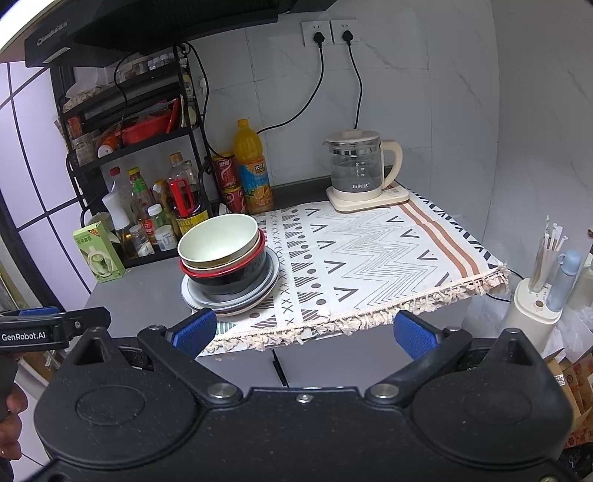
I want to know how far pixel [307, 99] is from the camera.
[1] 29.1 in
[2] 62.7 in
[1]
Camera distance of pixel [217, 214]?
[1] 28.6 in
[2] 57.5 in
[1]
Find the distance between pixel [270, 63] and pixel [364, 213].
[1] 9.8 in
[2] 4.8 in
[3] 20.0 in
[3]
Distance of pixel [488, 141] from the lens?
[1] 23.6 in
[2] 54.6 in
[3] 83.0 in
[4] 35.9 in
[4]
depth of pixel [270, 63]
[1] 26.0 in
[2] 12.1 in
[1]
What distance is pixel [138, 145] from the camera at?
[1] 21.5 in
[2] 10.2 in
[1]
